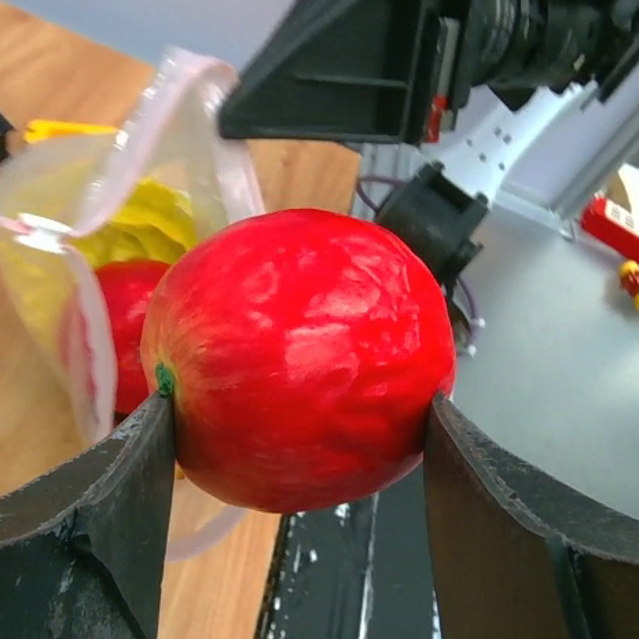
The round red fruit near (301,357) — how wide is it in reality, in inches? 2.6
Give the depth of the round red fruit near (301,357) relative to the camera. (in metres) 0.120
